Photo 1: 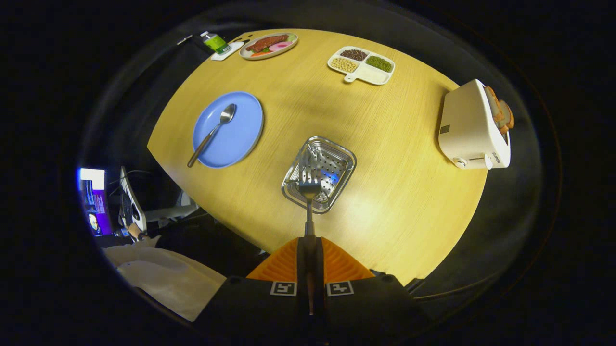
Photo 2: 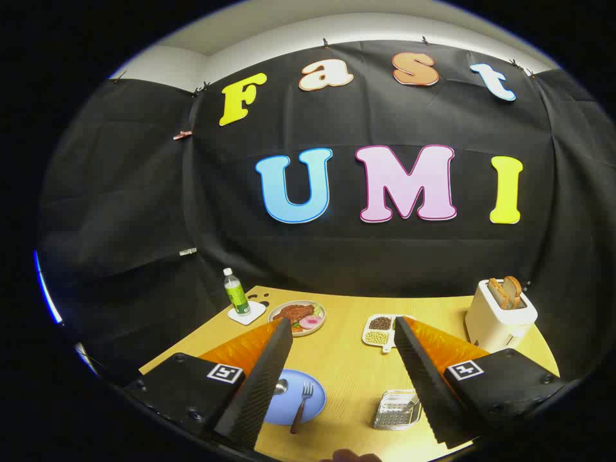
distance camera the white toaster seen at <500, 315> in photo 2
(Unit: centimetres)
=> 25.8
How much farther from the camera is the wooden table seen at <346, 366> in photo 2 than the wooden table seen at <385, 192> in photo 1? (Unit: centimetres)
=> 13.4
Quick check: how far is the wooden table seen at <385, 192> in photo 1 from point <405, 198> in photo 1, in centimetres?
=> 5.0
